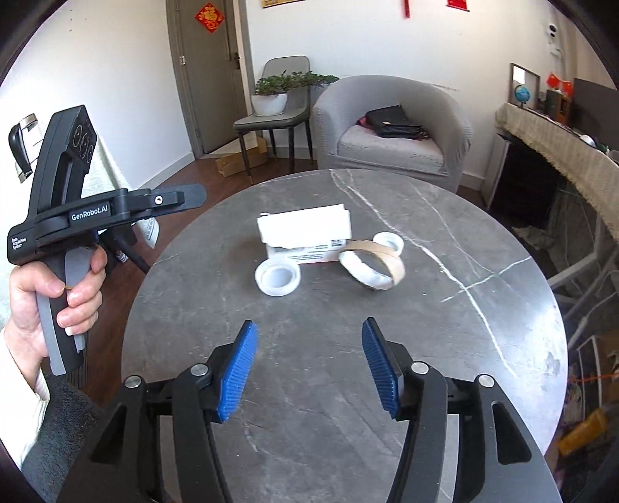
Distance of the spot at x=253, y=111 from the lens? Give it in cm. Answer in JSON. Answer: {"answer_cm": 134.3}
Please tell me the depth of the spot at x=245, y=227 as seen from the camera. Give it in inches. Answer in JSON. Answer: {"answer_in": 11.1}
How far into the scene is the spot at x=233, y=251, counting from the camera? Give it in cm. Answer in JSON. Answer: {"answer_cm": 25.1}
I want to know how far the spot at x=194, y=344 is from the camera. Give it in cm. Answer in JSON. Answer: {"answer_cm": 17.3}
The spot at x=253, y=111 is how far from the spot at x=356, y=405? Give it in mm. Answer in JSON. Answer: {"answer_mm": 1685}
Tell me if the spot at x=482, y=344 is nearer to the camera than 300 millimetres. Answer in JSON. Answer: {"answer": true}
